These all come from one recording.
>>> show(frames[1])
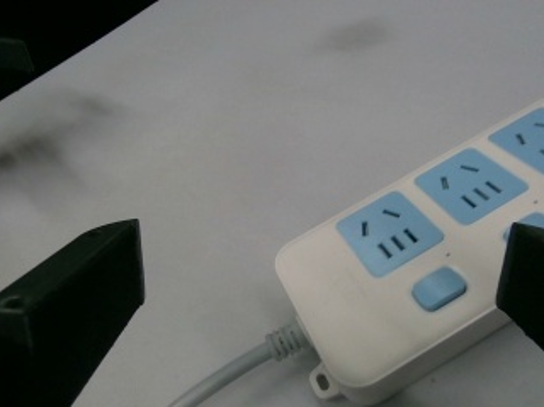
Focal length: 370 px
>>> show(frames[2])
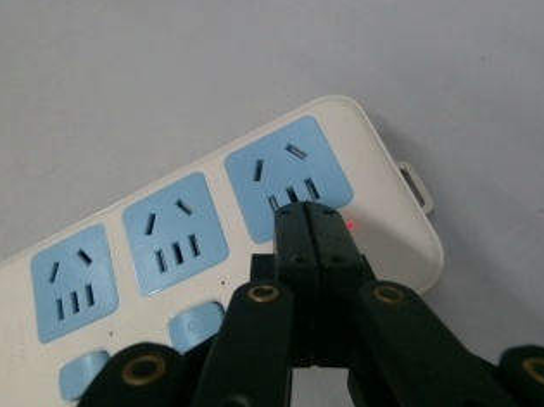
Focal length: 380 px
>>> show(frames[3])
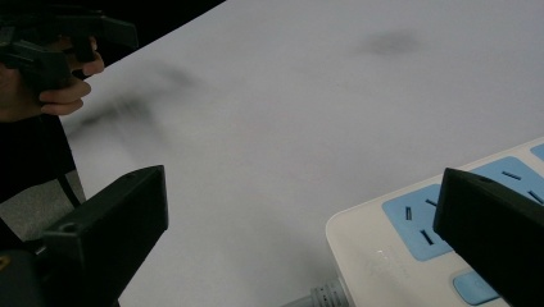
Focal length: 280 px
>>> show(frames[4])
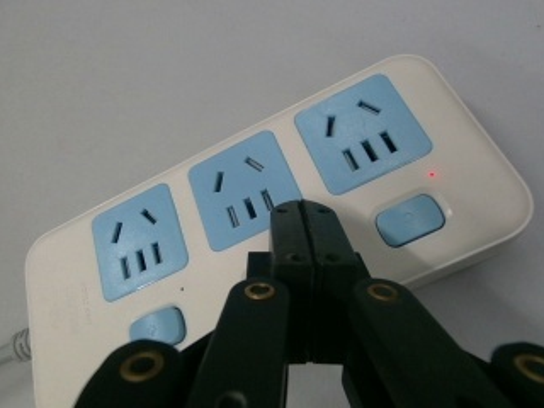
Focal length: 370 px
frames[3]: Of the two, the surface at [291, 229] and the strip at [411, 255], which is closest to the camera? The strip at [411, 255]
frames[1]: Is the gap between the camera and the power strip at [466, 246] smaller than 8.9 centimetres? No
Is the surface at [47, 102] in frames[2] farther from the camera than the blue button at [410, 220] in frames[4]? Yes
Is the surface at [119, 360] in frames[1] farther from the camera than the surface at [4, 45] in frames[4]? No
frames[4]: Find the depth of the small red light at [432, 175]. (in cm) 10.7 centimetres
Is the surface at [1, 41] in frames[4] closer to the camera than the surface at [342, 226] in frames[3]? No
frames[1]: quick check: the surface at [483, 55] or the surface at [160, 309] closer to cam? The surface at [160, 309]
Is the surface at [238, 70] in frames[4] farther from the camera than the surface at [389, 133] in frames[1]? No
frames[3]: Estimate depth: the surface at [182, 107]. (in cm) 33.9 centimetres
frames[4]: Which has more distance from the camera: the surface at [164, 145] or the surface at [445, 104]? The surface at [164, 145]
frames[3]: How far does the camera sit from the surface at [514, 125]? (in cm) 19.1 centimetres
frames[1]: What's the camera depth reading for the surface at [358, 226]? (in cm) 16.3 centimetres
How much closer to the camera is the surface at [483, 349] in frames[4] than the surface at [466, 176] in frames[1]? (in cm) 4.6 centimetres
